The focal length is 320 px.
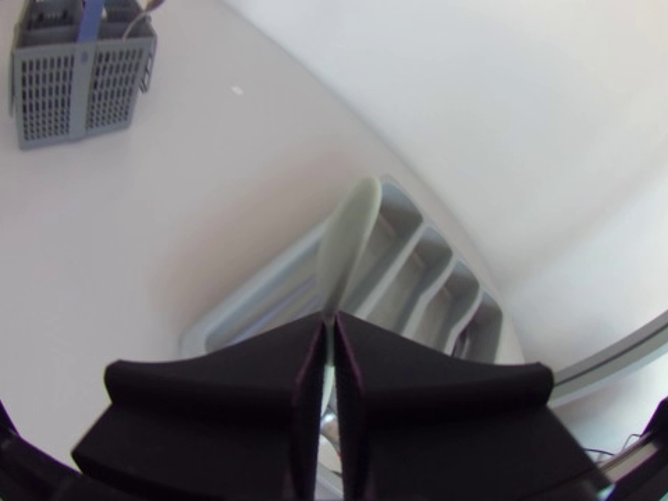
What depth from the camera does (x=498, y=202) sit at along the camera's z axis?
0.60 m

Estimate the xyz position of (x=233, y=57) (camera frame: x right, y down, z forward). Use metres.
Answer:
(-0.192, -0.363, 0.497)

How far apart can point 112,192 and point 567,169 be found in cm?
72.9

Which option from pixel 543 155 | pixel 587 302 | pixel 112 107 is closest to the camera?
pixel 112 107

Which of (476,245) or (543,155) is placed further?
(476,245)

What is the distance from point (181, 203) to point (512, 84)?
0.59 metres

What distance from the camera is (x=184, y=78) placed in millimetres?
387

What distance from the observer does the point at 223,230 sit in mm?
305

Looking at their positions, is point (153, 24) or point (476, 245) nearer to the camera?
point (153, 24)

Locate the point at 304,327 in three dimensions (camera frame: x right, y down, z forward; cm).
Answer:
(-0.8, 2.0, 8.1)

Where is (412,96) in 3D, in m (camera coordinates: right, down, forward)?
(0.163, -0.316, 0.585)

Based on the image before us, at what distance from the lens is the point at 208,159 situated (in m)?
0.34

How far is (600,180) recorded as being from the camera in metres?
0.46

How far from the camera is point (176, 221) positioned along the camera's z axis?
276 millimetres

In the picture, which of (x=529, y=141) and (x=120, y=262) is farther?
(x=529, y=141)

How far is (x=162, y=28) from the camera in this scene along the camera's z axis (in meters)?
0.42

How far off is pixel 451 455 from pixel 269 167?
395 millimetres

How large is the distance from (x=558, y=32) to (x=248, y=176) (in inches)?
24.11

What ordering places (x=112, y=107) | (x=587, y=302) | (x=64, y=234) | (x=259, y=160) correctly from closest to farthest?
(x=64, y=234), (x=112, y=107), (x=259, y=160), (x=587, y=302)

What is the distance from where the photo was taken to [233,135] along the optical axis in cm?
38.5

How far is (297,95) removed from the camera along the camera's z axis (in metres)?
0.55

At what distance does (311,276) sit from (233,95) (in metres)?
0.32

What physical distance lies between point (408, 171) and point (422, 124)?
0.11 m
